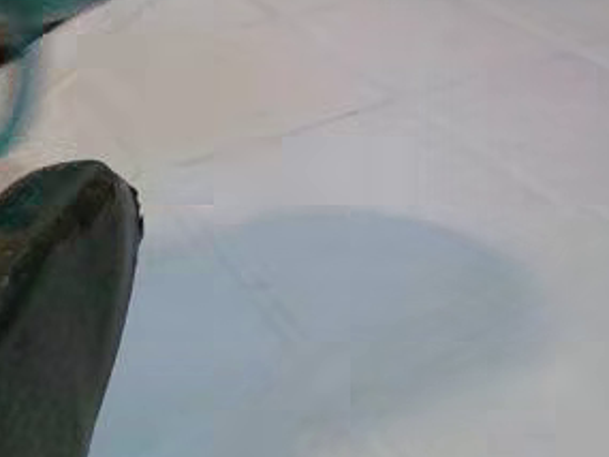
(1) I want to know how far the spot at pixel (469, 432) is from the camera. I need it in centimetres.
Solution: 20.0 centimetres
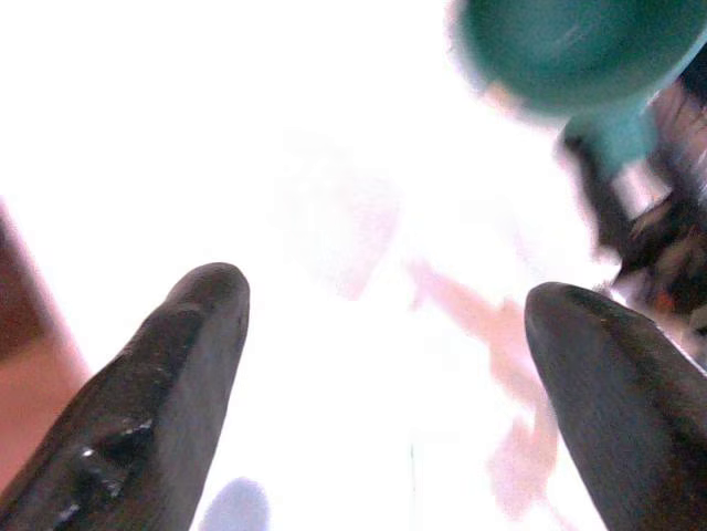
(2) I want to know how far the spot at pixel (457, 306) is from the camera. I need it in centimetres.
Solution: 26.3 centimetres
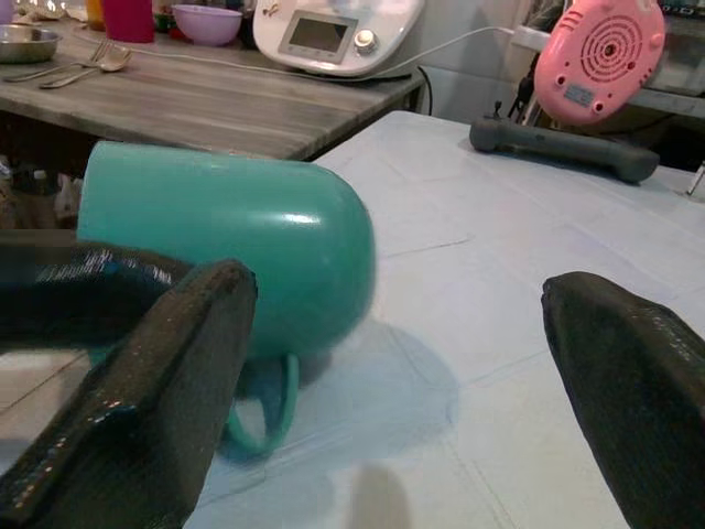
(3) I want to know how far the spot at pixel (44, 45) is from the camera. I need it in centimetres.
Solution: 60.7 centimetres
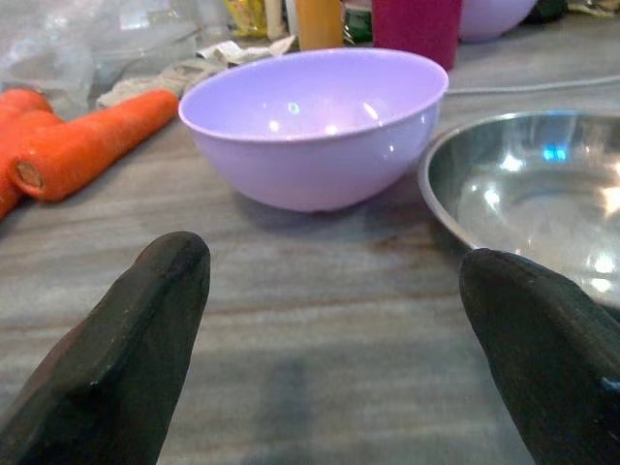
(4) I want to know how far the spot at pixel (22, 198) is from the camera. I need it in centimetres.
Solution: 26.2 centimetres
